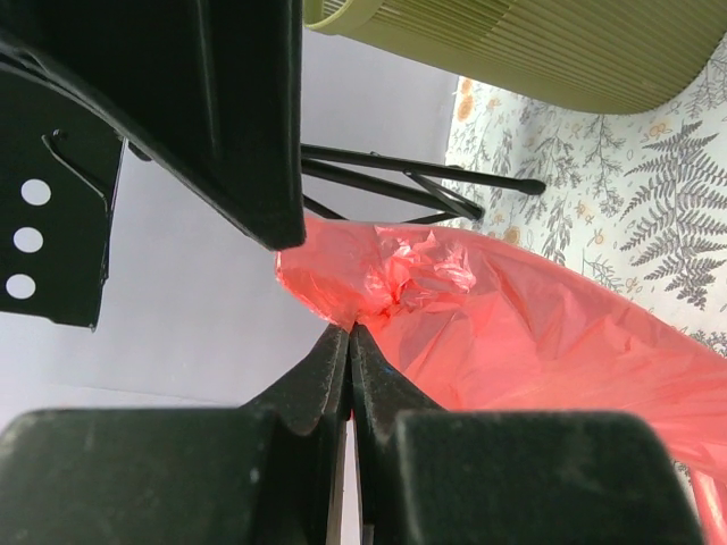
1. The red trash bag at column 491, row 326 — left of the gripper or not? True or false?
False
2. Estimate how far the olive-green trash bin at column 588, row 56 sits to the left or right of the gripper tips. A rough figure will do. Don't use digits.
Right one hundred eighty-four millimetres
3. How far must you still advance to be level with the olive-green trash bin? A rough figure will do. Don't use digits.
Two hundred seventy-four millimetres
